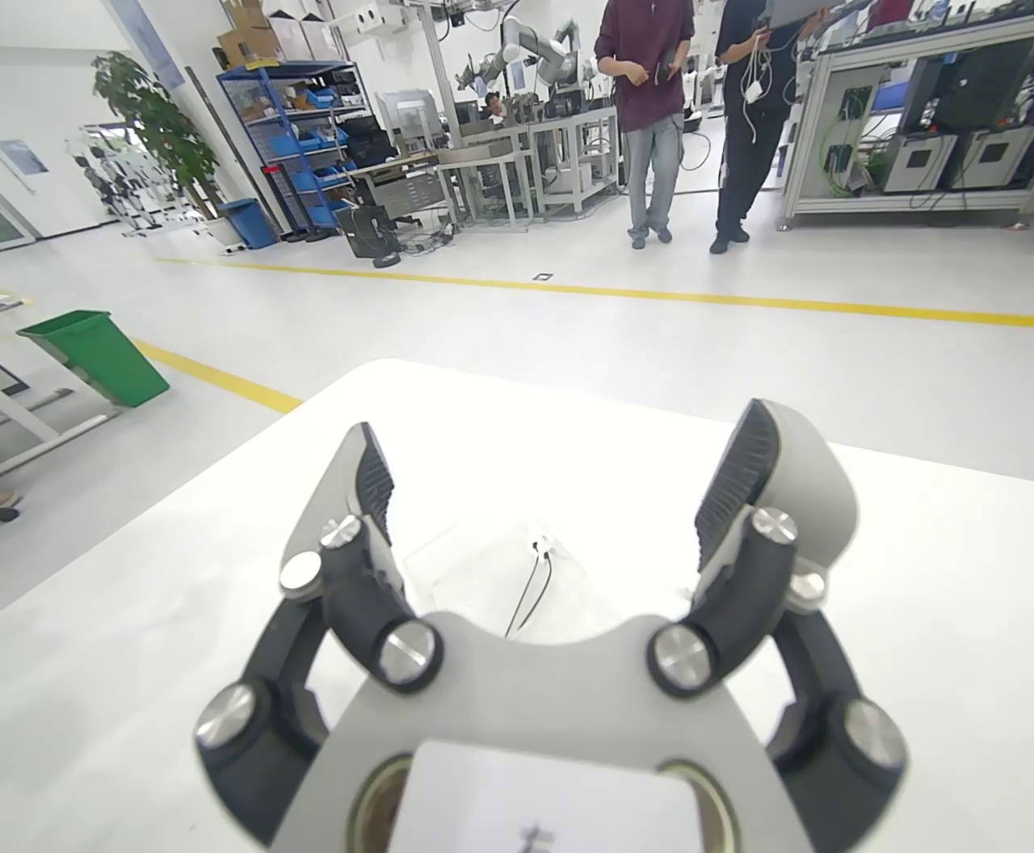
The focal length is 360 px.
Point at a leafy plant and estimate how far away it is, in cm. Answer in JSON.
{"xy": [134, 96], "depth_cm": 341.7}
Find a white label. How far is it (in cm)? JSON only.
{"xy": [468, 798], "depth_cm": 4.2}
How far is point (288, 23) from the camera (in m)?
3.524
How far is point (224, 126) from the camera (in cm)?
361.8
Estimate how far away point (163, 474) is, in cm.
144.6
